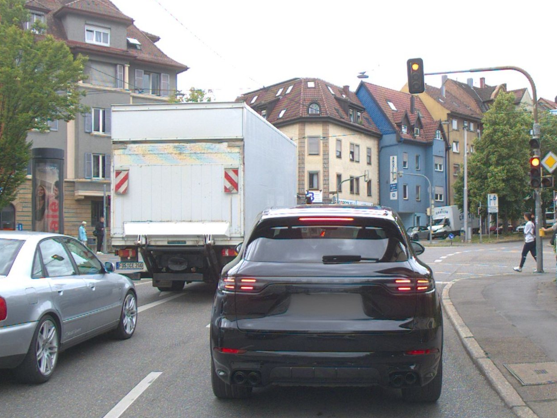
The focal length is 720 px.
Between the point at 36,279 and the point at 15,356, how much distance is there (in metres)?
0.85

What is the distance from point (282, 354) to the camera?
559 cm

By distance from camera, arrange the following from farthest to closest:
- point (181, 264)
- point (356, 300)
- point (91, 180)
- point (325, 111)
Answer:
point (325, 111)
point (91, 180)
point (181, 264)
point (356, 300)

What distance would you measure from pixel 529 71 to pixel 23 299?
55.0 feet

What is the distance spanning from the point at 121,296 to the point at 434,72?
15.8 m

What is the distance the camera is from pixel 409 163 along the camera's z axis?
260 feet

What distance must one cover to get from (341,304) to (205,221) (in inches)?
312

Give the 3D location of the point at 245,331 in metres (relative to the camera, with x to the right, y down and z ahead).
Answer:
(-0.25, 0.90, 5.60)

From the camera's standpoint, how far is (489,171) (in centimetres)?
6365

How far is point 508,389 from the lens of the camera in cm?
638

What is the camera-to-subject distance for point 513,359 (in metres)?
7.44

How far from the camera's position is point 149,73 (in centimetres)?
5812

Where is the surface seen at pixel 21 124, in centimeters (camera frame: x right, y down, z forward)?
(-987, -309, 2848)

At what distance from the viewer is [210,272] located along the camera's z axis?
1370cm

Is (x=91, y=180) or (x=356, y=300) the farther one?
(x=91, y=180)

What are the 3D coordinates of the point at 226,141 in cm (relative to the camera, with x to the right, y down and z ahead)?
(-95, -117, 1328)

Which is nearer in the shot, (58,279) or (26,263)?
(26,263)

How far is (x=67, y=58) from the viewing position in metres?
31.8

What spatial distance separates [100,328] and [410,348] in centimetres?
421

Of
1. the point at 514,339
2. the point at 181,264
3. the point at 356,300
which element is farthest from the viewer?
the point at 181,264

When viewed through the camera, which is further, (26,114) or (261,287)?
(26,114)

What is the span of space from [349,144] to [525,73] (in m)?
53.1

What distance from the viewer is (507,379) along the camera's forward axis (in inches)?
268
